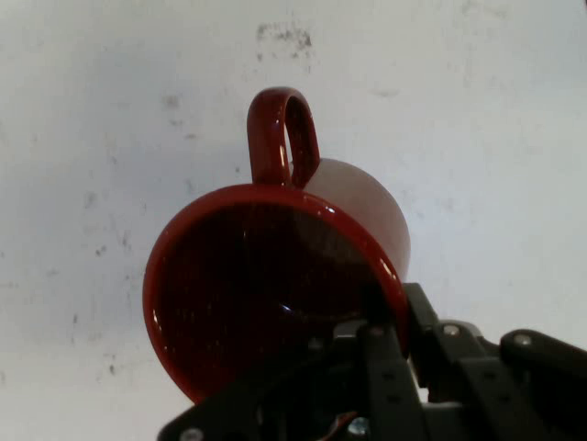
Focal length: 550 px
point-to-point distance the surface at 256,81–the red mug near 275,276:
15.1 cm
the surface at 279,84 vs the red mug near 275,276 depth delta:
10.0 cm
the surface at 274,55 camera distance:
34.9 cm
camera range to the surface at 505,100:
33.0 cm
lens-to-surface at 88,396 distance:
31.8 cm
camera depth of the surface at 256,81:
34.6 cm
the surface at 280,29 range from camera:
35.2 cm
